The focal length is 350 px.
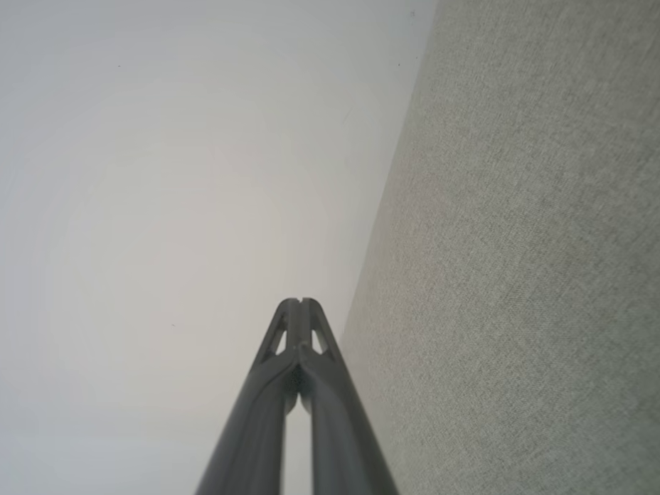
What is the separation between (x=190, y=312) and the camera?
601 millimetres

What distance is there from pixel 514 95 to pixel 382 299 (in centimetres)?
21.2

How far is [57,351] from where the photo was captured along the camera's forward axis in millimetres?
586

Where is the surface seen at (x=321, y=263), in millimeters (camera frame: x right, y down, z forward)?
(-17, 28, 604)

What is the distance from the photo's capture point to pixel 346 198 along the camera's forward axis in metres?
0.57

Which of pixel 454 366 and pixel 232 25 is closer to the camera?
pixel 454 366

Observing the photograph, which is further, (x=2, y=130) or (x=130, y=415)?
(x=130, y=415)

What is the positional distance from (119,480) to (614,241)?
974 millimetres

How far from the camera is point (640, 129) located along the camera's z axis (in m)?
0.13

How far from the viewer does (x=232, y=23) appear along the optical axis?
0.46 metres

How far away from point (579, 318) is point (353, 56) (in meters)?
0.47

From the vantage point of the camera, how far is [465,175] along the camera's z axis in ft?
0.75

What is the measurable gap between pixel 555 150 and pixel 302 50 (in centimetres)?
41.9

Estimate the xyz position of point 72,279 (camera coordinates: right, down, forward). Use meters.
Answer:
(-0.429, 0.053, 0.543)

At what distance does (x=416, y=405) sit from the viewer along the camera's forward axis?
264 mm

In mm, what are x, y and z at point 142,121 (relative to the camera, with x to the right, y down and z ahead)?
(-266, -179, 473)

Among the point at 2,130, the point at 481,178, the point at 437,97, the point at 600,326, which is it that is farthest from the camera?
the point at 2,130

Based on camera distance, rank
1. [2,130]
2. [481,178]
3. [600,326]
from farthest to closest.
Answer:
[2,130]
[481,178]
[600,326]

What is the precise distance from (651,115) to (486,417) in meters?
0.15

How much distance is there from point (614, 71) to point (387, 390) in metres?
0.27

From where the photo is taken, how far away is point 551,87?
168mm

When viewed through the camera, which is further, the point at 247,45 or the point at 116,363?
the point at 116,363

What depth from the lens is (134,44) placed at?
0.44 meters
